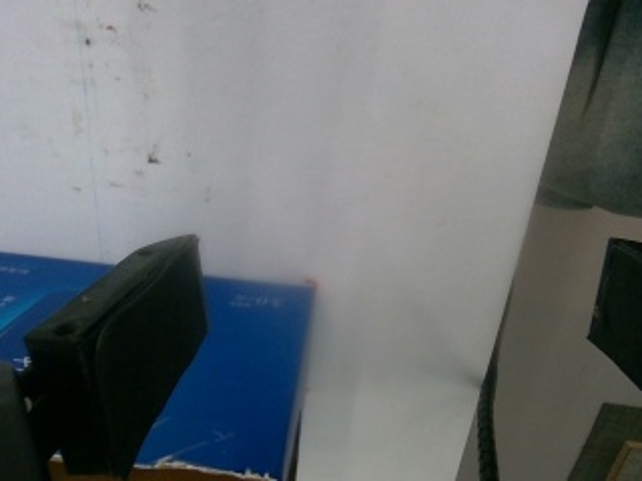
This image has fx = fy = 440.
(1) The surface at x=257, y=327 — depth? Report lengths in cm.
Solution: 27.0 cm.
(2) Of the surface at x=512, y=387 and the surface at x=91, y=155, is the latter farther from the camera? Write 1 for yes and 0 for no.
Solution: 0
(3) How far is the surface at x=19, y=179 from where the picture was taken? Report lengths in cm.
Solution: 30.6 cm.
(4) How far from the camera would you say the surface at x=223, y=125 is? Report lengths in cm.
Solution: 28.4 cm.
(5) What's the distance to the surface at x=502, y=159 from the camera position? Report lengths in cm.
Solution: 27.9 cm.
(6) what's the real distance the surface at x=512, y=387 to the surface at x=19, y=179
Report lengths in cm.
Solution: 115.3 cm.
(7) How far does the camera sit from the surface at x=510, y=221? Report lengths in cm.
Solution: 29.3 cm.
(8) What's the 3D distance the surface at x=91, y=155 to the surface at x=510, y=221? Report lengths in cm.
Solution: 28.5 cm.
